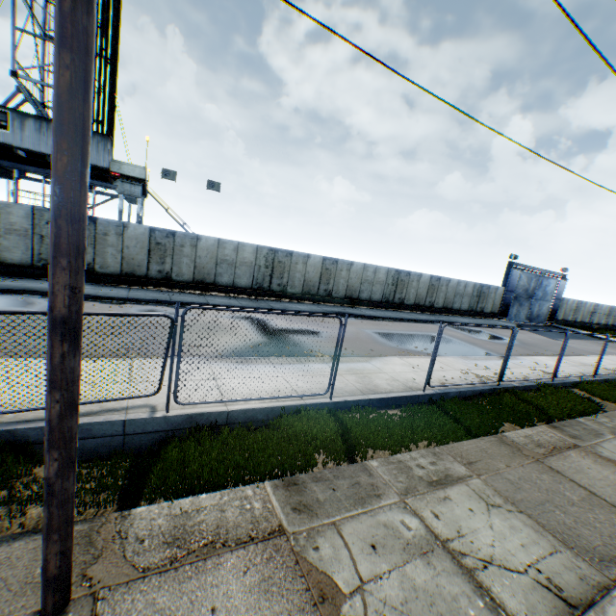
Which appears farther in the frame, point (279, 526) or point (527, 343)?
point (527, 343)

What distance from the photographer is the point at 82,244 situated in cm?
225

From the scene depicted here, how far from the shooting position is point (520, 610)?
348 cm

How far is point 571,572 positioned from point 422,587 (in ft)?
7.40

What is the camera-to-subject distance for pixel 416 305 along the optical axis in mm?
27141

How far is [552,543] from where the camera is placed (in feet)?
14.8

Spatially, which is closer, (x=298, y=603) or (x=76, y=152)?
(x=76, y=152)

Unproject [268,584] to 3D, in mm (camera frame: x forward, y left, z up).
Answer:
(3291, 427, -2957)

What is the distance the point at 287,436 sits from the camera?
6.15 metres

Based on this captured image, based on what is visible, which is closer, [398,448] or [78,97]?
[78,97]

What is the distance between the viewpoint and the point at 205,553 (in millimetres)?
3496

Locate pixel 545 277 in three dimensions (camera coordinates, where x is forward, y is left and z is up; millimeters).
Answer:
(35125, -27057, 3458)

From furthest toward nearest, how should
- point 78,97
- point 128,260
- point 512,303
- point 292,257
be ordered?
1. point 512,303
2. point 292,257
3. point 128,260
4. point 78,97

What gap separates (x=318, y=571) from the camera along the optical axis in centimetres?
352

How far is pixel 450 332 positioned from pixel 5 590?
2239 cm

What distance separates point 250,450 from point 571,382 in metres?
14.8

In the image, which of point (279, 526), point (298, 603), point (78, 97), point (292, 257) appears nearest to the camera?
point (78, 97)

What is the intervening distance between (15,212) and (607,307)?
64.6 m

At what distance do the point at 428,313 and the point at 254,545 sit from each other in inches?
1058

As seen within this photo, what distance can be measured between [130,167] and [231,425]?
65.6 feet

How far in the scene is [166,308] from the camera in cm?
1452

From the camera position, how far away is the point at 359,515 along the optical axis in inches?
173

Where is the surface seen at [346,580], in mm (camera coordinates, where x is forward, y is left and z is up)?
(3471, -428, -3075)
